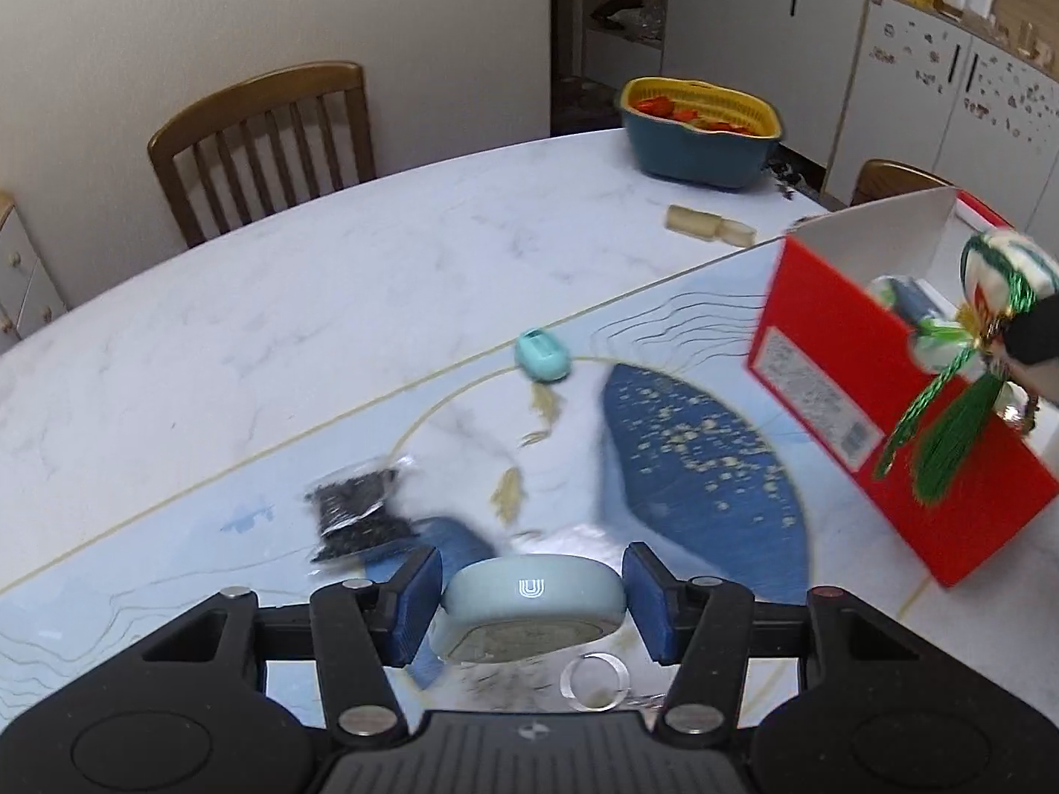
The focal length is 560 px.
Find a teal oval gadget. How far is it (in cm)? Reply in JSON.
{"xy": [542, 365], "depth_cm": 34.6}
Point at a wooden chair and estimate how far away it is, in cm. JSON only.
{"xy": [263, 143], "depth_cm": 94.7}
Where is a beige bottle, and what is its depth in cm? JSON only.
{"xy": [710, 225], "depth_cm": 46.1}
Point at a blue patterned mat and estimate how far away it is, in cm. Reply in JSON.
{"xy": [688, 449], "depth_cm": 32.3}
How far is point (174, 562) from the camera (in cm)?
27.3
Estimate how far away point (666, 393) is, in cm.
35.1
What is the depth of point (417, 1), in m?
0.937
